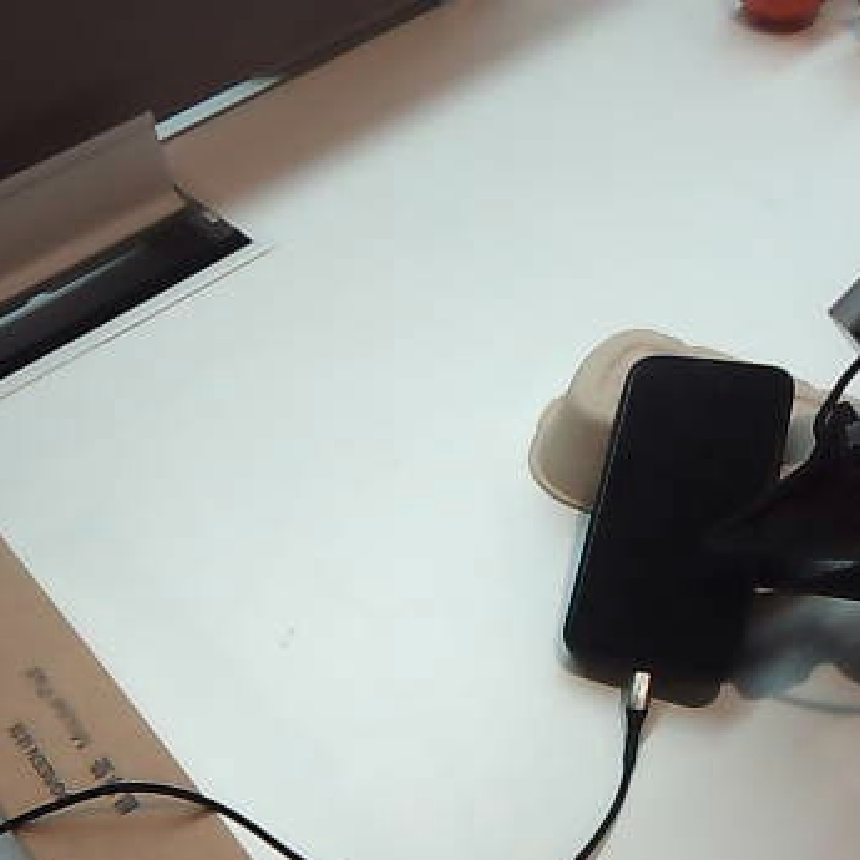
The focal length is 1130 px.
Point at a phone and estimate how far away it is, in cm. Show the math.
Location: (661, 604)
Endpoints: (644, 670), (712, 361)
Span in pixels = sqrt((712 - 644)**2 + (670 - 361)**2) = 316 px
Physical span ~ 16.2 cm
Depth = focal length * physical span / span in pixels = 1130 * 16.2 / 316 = 57.9 cm
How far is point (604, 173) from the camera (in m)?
0.798
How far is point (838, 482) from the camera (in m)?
0.470
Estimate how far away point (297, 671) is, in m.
0.560
